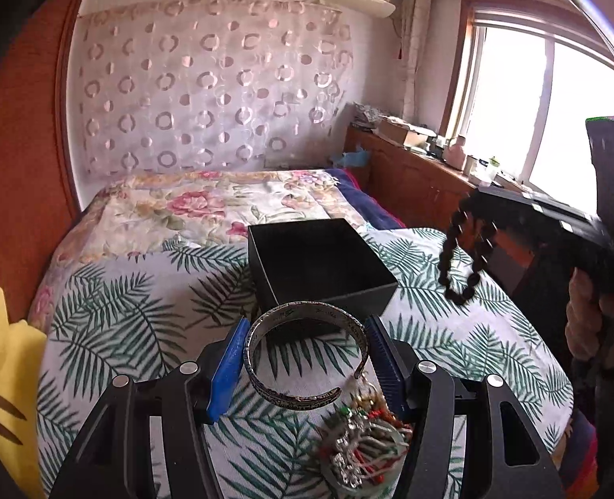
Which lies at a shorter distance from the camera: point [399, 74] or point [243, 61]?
Point [243, 61] is nearer.

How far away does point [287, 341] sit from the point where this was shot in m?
About 0.222 m.

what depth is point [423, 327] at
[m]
The camera is 0.259 m from point [423, 327].

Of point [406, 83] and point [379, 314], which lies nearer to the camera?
It's point [379, 314].

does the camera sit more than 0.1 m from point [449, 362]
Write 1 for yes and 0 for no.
1

